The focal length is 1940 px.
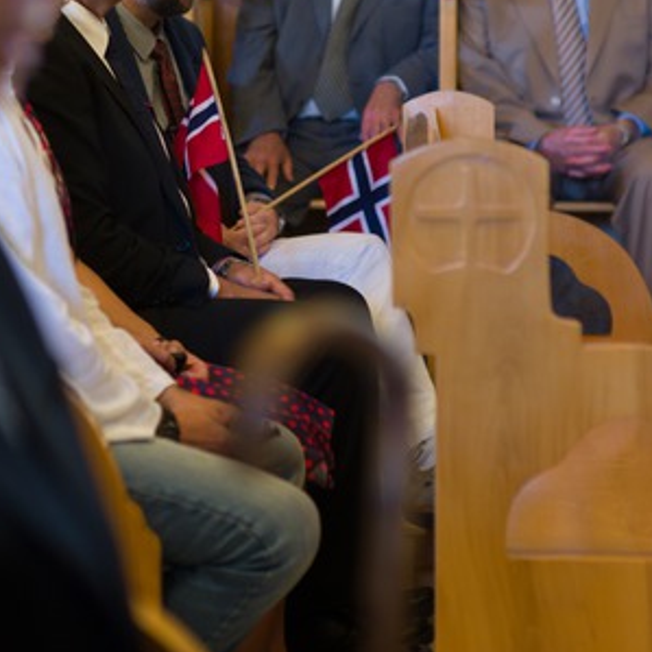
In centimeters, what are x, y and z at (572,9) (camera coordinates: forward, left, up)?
(498, -63, 81)

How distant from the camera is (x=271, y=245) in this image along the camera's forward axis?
3713 millimetres

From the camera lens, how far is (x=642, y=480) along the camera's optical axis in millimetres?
2239

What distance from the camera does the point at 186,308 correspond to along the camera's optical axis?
2794 millimetres

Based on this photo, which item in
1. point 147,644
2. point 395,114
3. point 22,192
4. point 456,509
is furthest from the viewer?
point 395,114

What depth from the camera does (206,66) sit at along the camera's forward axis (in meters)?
3.81

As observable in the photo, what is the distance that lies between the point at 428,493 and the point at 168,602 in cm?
98

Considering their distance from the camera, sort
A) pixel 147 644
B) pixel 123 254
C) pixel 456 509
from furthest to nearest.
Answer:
pixel 123 254 > pixel 456 509 > pixel 147 644

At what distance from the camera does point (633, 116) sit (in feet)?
16.1

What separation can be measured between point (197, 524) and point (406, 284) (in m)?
0.32

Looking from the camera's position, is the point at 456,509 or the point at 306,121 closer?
the point at 456,509

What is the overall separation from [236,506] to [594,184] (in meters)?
3.02

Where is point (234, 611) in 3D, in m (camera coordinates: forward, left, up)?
(2.05, 0.10, -0.30)

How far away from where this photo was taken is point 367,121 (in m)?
4.73

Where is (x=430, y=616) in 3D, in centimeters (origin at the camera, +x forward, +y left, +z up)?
(295, -15, -43)

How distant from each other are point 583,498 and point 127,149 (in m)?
0.92

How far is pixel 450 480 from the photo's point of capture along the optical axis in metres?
2.03

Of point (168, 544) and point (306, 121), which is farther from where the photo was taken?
point (306, 121)

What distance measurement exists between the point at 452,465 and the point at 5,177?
0.60 meters

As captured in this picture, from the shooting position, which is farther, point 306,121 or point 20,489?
point 306,121

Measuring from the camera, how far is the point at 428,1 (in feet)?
16.5

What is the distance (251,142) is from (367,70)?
1.26 ft

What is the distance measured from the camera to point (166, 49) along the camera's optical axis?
3681 mm
